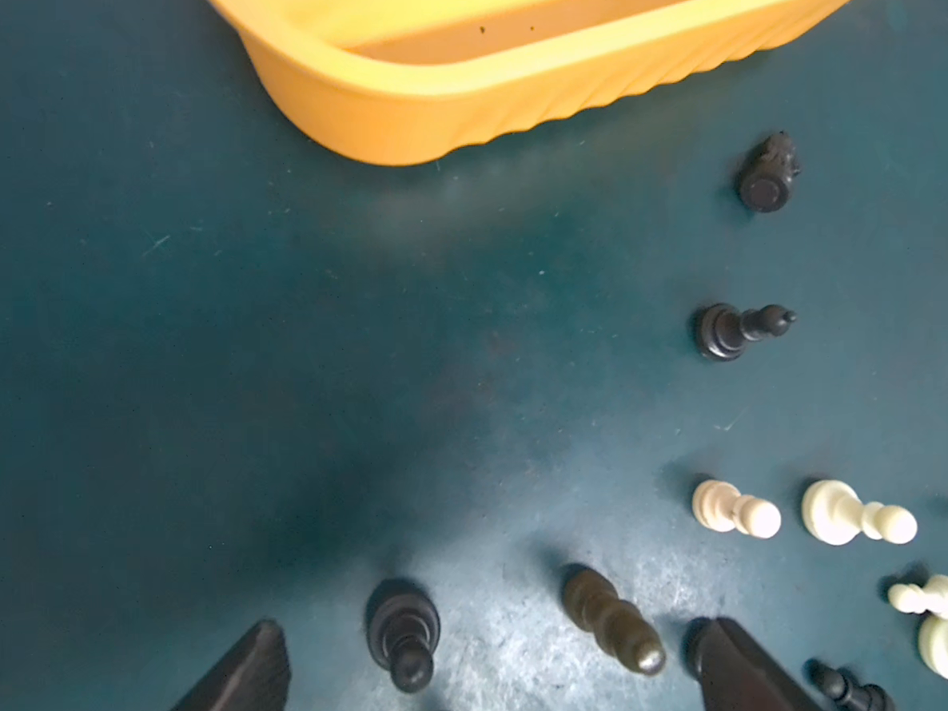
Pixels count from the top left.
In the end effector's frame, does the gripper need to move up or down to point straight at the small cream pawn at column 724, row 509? Down.
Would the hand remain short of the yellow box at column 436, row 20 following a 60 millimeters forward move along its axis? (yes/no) Yes.
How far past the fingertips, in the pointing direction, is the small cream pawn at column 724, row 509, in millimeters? Approx. 73 millimeters.
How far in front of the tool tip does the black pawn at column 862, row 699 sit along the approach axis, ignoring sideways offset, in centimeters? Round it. Approx. 5 centimeters.
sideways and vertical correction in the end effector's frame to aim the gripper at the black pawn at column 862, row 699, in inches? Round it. Right 5 inches and down 4 inches.
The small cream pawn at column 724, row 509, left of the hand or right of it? Right.
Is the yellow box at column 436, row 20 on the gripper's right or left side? Left.
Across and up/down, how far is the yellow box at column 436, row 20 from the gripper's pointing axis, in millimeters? Left 18 millimeters and up 101 millimeters.
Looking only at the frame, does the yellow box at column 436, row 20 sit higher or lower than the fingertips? Higher.
